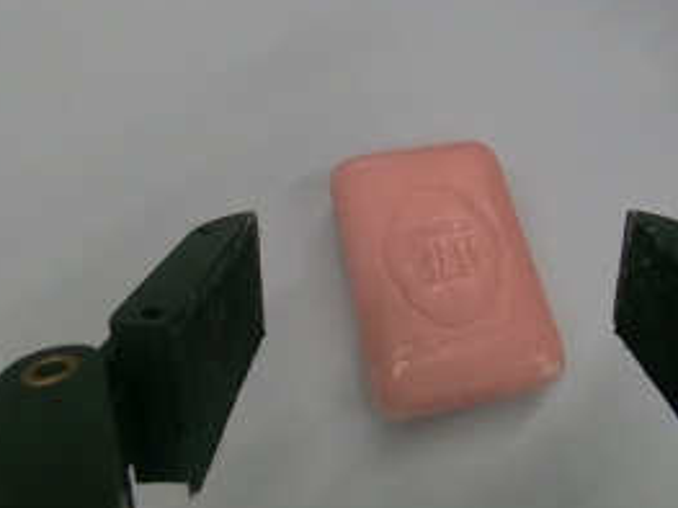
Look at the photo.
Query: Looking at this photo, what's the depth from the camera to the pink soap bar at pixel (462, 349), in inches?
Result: 5.6
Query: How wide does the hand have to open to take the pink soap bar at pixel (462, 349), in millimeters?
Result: 50
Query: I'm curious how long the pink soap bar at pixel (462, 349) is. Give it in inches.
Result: 3.0
